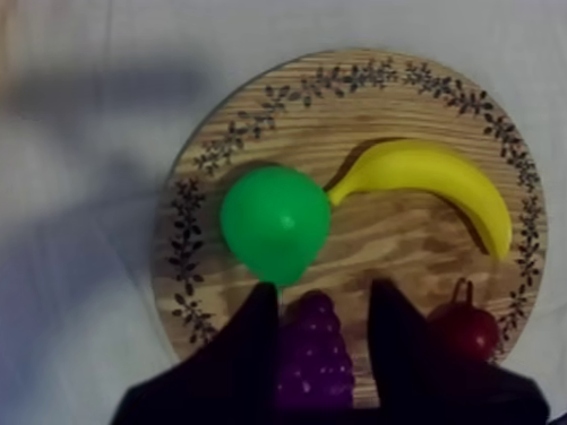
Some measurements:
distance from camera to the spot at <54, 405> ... 311 mm
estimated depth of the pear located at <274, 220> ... 264 mm
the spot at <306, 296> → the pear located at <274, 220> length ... 91 mm
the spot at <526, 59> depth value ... 327 mm
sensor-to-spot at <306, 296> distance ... 329 mm
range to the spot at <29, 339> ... 303 mm
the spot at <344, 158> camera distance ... 316 mm
